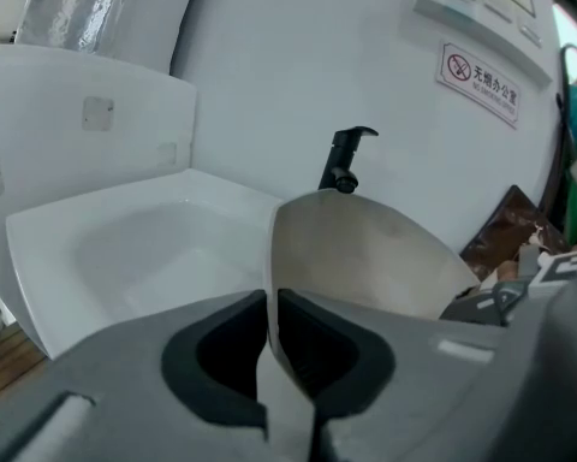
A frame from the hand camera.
Estimate the camera's range to the spot at (344, 157).
(A) 26.5 cm (B) 42.5 cm
=> A
From where this photo was taken, how far away is the spot at (269, 53)?
(A) 16.0 cm (B) 29.4 cm (C) 54.1 cm (D) 99.5 cm
=> B
Next, the distance between the spot at (310, 202) and the spot at (107, 215).
(A) 28.1 cm (B) 13.7 cm (C) 57.7 cm
=> A
Does the spot at (372, 94) lie farther from the camera than the spot at (107, 215)?
(A) No (B) Yes
=> B
